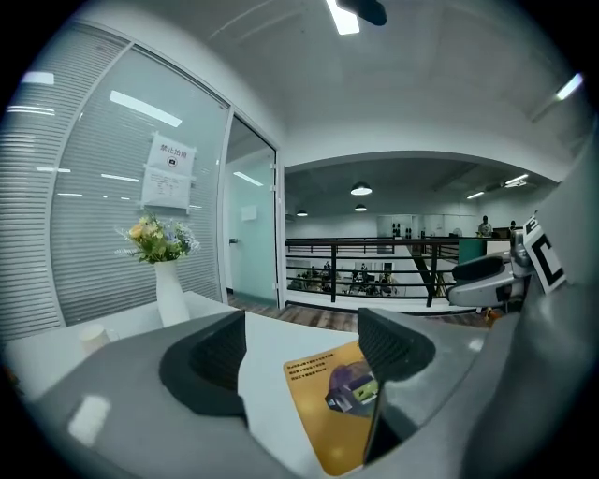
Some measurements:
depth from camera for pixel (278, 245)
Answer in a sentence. Looking through the camera, pixel (278, 245) is about 1.85 meters away.
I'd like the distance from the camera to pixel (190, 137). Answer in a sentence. Pixel (190, 137) is at a depth of 0.70 meters.
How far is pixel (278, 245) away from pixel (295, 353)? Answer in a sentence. Pixel (278, 245) and pixel (295, 353) sit about 1.60 meters from each other.
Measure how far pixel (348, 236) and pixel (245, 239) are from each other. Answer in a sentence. The direct distance between pixel (348, 236) and pixel (245, 239) works out to 4.84 meters.
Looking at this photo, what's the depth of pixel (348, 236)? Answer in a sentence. From the lens, pixel (348, 236) is about 5.90 meters away.
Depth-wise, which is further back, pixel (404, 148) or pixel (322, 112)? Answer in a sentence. Measured from the camera, the farther of pixel (404, 148) and pixel (322, 112) is pixel (322, 112).
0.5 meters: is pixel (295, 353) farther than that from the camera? no
